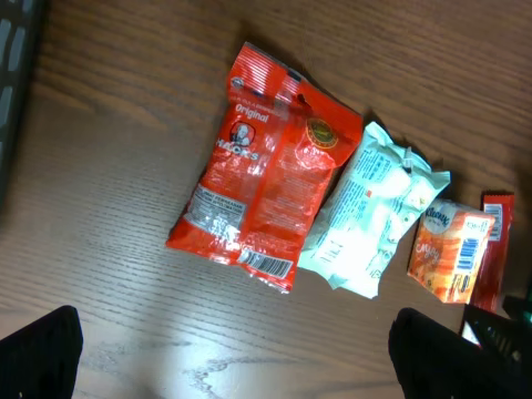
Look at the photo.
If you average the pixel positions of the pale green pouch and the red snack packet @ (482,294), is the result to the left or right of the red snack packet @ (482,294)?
left

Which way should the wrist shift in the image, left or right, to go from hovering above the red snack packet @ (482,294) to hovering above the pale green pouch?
left

